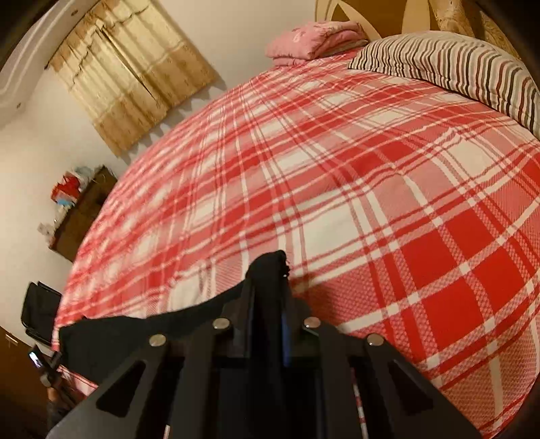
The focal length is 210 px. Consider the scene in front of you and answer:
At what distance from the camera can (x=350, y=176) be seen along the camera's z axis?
0.184 m

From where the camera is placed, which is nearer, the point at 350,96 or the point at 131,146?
the point at 350,96

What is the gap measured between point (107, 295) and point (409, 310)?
0.517 metres

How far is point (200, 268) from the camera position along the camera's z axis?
0.714 ft

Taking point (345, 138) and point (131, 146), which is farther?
point (131, 146)

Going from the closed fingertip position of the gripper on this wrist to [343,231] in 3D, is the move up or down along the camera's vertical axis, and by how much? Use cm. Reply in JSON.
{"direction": "up", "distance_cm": 3.6}

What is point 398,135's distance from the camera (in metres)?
0.184

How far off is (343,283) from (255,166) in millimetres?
251

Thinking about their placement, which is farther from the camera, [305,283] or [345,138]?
[345,138]

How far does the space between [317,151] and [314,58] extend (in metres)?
0.754

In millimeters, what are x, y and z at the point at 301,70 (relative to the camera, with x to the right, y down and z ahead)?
(145, -608, 607)

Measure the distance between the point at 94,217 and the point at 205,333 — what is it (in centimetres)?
248.3

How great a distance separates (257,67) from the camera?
1.587 meters

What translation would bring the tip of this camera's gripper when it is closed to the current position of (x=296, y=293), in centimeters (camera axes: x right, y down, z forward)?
(2.2, 0.8, 1.2)

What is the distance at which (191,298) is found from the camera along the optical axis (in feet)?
0.661

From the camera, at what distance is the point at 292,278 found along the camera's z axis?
15.1cm

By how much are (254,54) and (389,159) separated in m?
2.111

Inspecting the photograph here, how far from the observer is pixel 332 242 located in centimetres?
15.0

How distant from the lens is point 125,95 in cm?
145.2

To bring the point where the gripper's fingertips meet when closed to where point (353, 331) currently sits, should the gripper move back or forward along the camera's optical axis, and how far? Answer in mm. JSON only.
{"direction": "back", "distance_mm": 30}

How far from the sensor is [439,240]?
96 mm

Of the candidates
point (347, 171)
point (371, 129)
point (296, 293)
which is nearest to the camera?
point (296, 293)

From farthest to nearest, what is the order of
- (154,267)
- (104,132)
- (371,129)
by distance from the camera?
(104,132)
(154,267)
(371,129)

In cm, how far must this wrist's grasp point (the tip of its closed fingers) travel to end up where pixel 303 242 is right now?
5.6

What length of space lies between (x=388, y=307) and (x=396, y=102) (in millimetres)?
336

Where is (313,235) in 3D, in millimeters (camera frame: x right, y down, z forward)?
(41, 4, 166)

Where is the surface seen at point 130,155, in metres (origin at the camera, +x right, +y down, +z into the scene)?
(-1.630, -0.920, 2.028)
